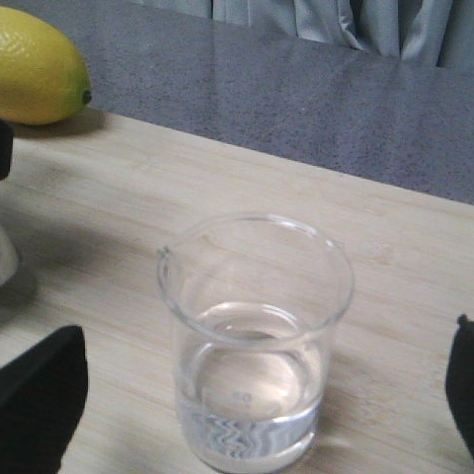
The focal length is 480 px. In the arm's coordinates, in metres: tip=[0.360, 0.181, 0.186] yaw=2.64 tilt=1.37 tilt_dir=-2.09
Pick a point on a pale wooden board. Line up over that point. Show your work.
Pale wooden board: pixel (100, 190)
Where the gripper would land: (272, 461)
Gap right in the image: about -0.087 m
Gap up in the image: about 0.139 m
Image right, in the arm's axes = (cos(yaw), sin(yaw)) = (cos(2.64), sin(2.64)) = (-0.877, 0.481)
Image up, in the arm's axes = (-sin(yaw), cos(yaw)) = (-0.481, -0.877)
Move = gap right * image right + gap up * image up = -0.087 * (-0.877, 0.481) + 0.139 * (-0.481, -0.877) = (0.009, -0.164) m
New position = tip + move = (0.360, 0.181) + (0.009, -0.164) = (0.369, 0.017) m
Distance to move = sqrt(0.009^2 + (-0.164)^2) = 0.164 m
Lined up before moving (within 0.02 m)? 0.164 >= 0.02, so no
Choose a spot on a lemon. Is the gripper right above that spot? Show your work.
Lemon: pixel (21, 66)
Where the gripper would land: (272, 461)
Gap right in the image: about -0.136 m
Gap up in the image: about 0.189 m
Image right, in the arm's axes = (cos(yaw), sin(yaw)) = (cos(2.64), sin(2.64)) = (-0.877, 0.481)
Image up, in the arm's axes = (-sin(yaw), cos(yaw)) = (-0.481, -0.877)
Move = gap right * image right + gap up * image up = -0.136 * (-0.877, 0.481) + 0.189 * (-0.481, -0.877) = (0.028, -0.231) m
New position = tip + move = (0.360, 0.181) + (0.028, -0.231) = (0.388, -0.050) m
Distance to move = sqrt(0.028^2 + (-0.231)^2) = 0.233 m
Lined up (within 0.02 m)? 0.233 >= 0.02, so no
